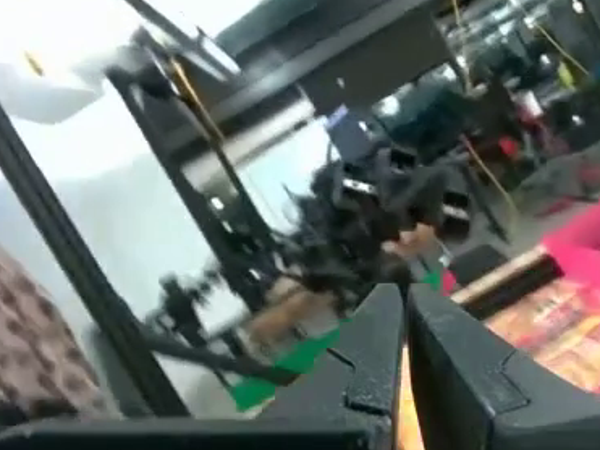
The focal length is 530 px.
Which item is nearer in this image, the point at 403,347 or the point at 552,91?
the point at 403,347

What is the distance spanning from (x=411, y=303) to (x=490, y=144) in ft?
14.438

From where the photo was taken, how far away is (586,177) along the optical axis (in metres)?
4.295

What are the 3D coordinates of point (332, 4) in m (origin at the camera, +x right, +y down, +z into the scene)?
(0.276, -1.842, 4.390)

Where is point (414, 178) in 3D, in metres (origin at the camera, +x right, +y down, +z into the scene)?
(0.130, -0.052, 0.586)

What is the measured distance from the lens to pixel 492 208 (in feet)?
14.857

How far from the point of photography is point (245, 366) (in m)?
0.775

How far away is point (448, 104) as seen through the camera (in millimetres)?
4323

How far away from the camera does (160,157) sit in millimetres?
2822

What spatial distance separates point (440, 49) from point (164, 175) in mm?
2741

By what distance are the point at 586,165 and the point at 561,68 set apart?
0.994 meters

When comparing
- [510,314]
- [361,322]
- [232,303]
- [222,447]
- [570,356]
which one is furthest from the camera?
[232,303]

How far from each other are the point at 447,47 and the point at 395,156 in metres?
4.122

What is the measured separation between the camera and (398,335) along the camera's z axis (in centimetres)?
8.1

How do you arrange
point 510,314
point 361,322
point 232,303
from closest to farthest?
point 361,322
point 510,314
point 232,303

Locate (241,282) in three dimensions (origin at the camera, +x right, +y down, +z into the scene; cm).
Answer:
(-26.2, 26.6, 250.6)

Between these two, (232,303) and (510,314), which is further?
(232,303)

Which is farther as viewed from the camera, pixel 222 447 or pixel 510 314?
pixel 510 314

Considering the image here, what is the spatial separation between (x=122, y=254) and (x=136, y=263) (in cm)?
8.0

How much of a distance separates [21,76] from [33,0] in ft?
1.355

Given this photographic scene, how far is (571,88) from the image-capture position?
4189mm

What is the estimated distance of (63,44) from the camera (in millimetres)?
3249

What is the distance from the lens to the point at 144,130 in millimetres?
2850
